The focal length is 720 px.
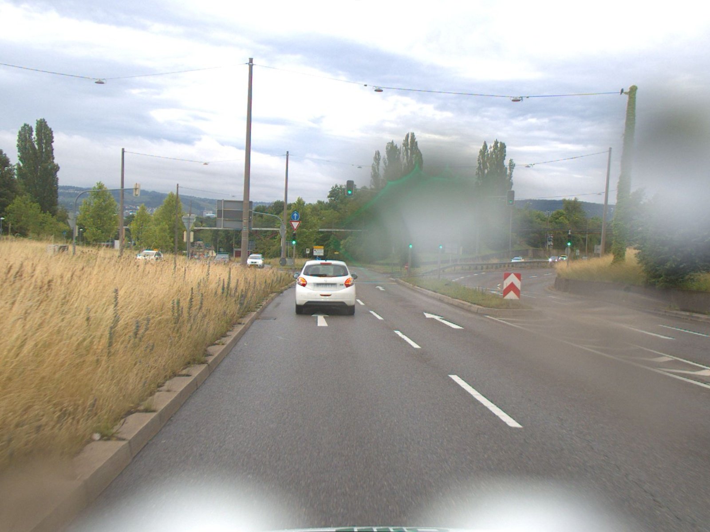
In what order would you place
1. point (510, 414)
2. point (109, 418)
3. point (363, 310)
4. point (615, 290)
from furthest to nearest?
point (615, 290)
point (363, 310)
point (510, 414)
point (109, 418)

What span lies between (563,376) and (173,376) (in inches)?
202

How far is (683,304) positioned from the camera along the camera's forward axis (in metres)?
28.7

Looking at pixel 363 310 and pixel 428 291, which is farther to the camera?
pixel 428 291

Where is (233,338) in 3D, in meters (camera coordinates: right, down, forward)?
(-2.09, 1.19, 12.32)

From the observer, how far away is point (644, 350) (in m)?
12.9

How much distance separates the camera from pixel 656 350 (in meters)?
13.0

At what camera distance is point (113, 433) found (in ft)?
17.7

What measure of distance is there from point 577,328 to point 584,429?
10.8m

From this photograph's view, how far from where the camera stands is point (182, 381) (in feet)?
26.1

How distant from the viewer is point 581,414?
7326 millimetres

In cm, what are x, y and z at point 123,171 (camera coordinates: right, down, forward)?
(-2290, -892, 7078)

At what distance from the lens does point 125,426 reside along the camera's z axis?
18.8 ft

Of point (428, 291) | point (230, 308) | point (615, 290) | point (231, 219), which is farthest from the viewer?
point (231, 219)

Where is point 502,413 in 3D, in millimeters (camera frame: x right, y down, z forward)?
(1499, 1426, 7267)

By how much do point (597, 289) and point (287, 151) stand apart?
45436 millimetres

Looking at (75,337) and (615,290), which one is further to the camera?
(615,290)

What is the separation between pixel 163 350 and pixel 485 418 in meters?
3.84

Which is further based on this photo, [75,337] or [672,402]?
[672,402]

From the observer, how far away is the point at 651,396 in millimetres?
8425

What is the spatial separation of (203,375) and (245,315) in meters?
6.82

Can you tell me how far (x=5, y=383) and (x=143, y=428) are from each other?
118 cm

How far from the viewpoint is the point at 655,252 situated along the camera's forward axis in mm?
29947
